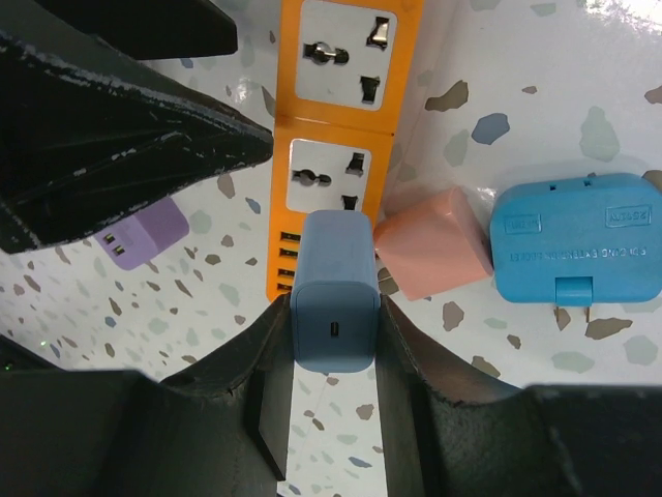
> Would rotating the camera to the left push the pink block at x=432, y=247 further from the centre of view?
yes
> To reach the orange power strip at x=373, y=30 starting at the plug at x=134, y=240, which would be the wrong way to move in the image, left or right?
left
> Moving a pointer leftward across the image, is the plug at x=134, y=240 reached after the pink block at x=432, y=247?
yes
> Hauling the orange power strip at x=373, y=30 over to the blue adapter at x=577, y=242, which side of the orange power strip at x=373, y=30 is the trailing side, right or left?
left
> Scanning the photo bottom row first and moving up, which gets encountered later, the pink block at x=432, y=247 or the orange power strip at x=373, y=30?
the orange power strip
